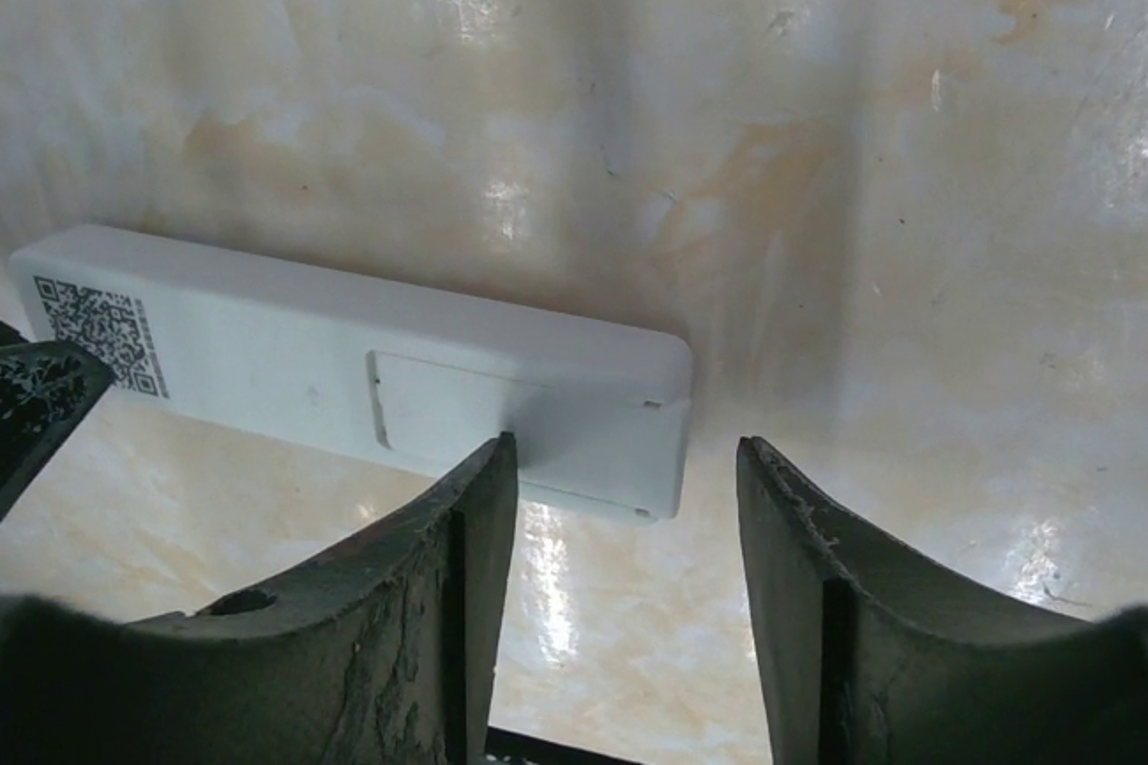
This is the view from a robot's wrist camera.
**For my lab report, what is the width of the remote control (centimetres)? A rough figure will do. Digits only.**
4

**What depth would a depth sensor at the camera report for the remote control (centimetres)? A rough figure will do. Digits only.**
15

